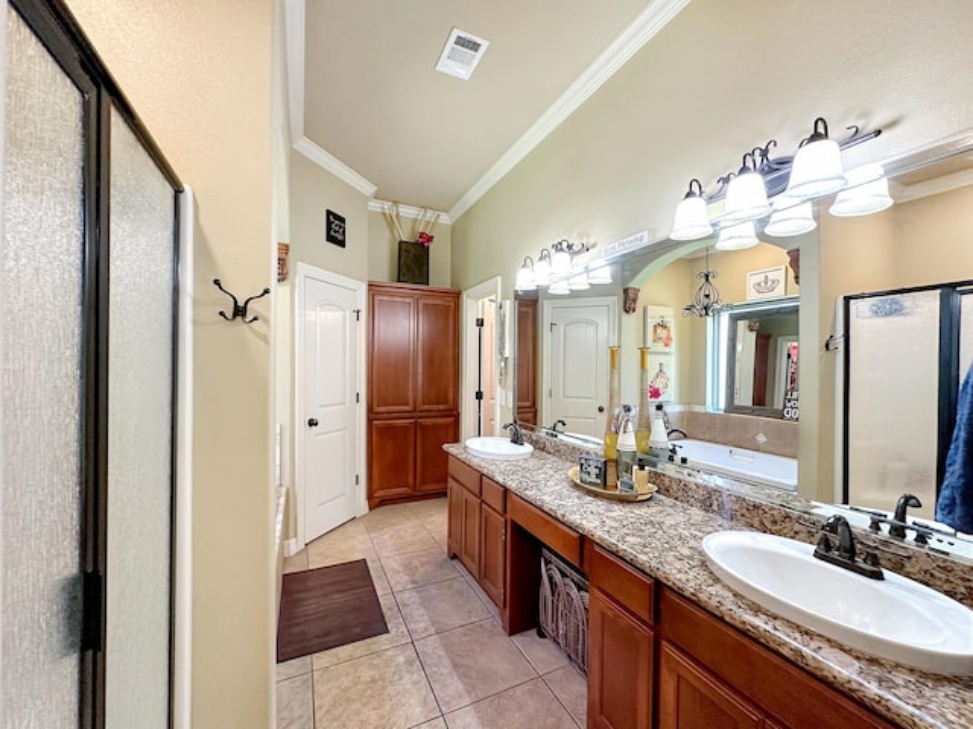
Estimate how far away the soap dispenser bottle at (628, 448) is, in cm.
185.8
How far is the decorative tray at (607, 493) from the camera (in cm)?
168.8
